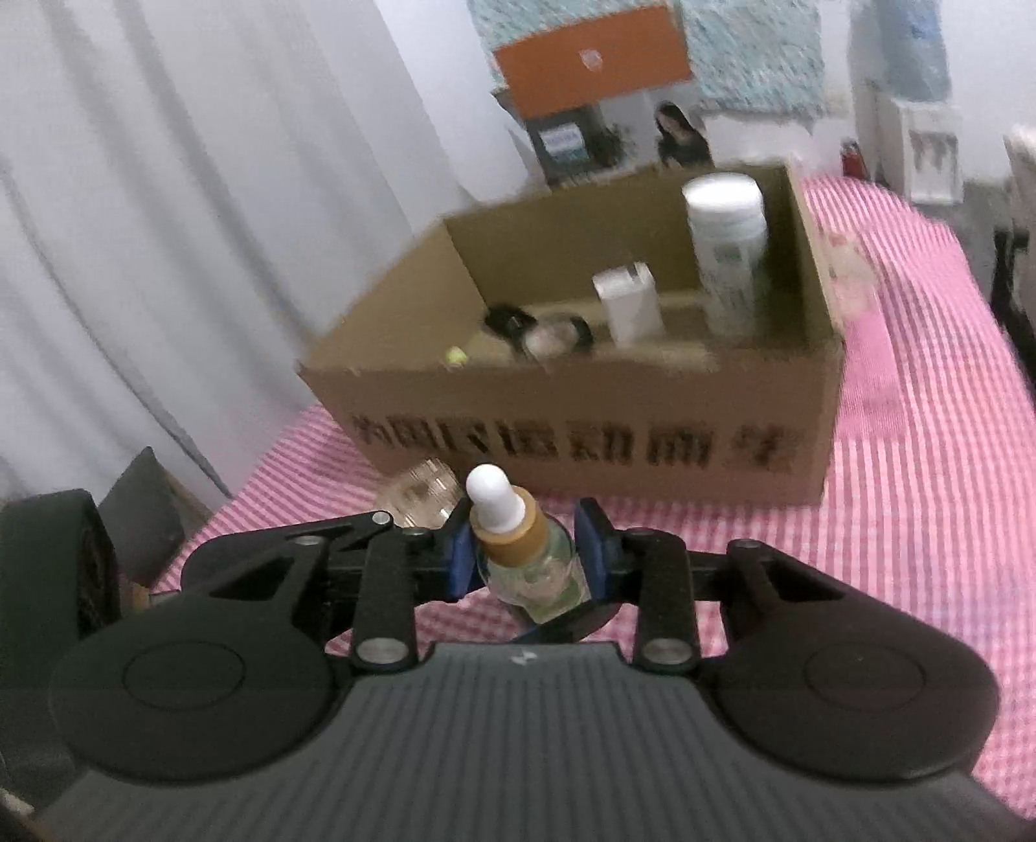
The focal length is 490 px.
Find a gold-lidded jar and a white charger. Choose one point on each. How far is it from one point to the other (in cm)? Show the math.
Gold-lidded jar: at (421, 496), depth ≈ 27.2 cm
White charger: at (625, 300), depth ≈ 35.3 cm
Gap across the image ≈ 18.7 cm
Depth gap = 35.3 - 27.2 = 8.1 cm
Distance = sqrt(gap across the image^2 + depth gap^2) = sqrt(18.7^2 + 8.1^2) = 20.4 cm
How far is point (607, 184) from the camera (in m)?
0.354
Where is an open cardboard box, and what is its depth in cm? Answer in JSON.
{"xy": [583, 440], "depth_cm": 23.8}
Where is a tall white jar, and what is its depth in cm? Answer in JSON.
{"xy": [726, 245], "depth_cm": 28.0}
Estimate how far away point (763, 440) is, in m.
0.195
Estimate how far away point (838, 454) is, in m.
0.234
